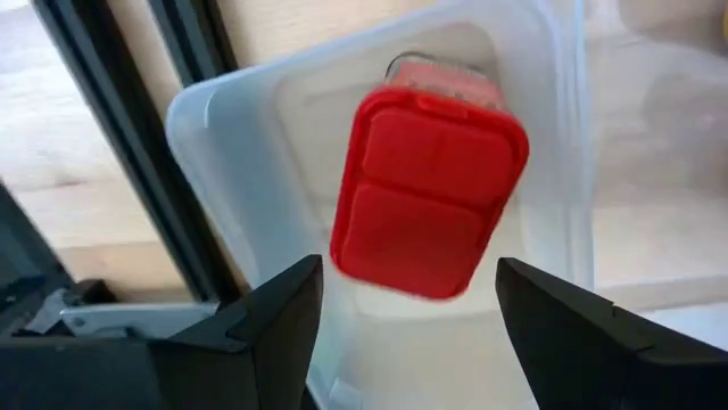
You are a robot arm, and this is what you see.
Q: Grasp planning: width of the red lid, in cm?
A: 4.6 centimeters
